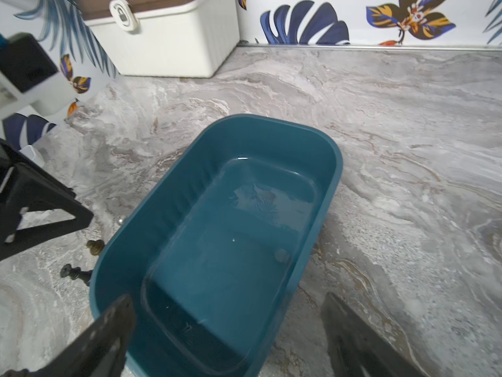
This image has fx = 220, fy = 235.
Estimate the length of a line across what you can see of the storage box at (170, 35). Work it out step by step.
Real size ≈ 34.7 cm
Edges: (95, 35), (238, 35)
Size in pixels = 238 - 95 = 143 px
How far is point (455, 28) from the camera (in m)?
0.356
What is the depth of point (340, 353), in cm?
8.4
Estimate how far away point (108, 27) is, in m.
0.488
